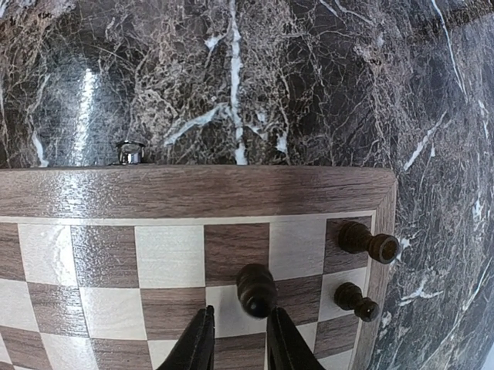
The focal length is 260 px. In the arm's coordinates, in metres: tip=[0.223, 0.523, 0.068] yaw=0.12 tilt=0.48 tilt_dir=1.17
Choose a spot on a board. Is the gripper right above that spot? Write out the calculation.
Board: at (201, 192)
Spot straight below the gripper: (227, 293)
Error right in the picture ≈ -0.010 m
Error up in the picture ≈ 0.049 m
Picture right, in the arm's axes = (cos(yaw), sin(yaw)) = (cos(0.12), sin(0.12)) = (0.993, 0.120)
Picture up, in the arm's axes = (-sin(yaw), cos(yaw)) = (-0.120, 0.993)
Move = error right × picture right + error up × picture up = -0.010 × (0.993, 0.120) + 0.049 × (-0.120, 0.993) = (-0.016, 0.047) m
New position = tip + move = (0.223, 0.523) + (-0.016, 0.047) = (0.207, 0.570) m
Length of the move = √((-0.016)² + 0.047²) = 0.050 m
Lined up (within 0.02 m)? 0.050 ≥ 0.02, so no
